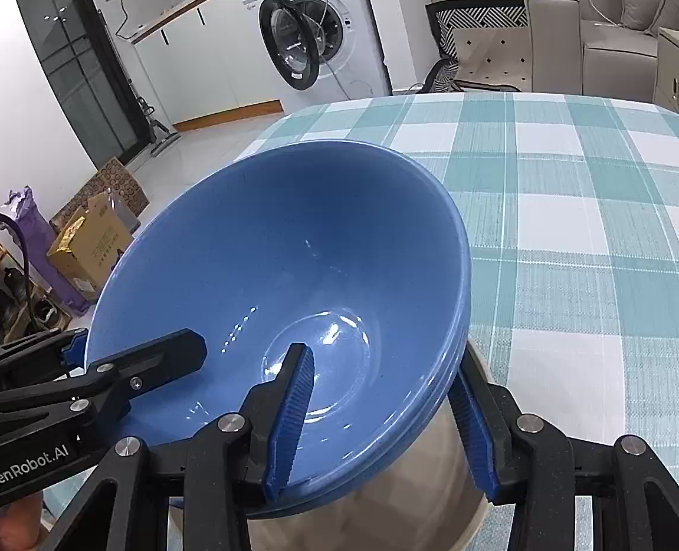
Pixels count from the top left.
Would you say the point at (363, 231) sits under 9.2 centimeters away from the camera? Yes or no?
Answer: no
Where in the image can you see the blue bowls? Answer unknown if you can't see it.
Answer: (290, 283)
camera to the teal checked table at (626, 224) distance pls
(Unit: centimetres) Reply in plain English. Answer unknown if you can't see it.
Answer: I'd estimate 23.1 centimeters.
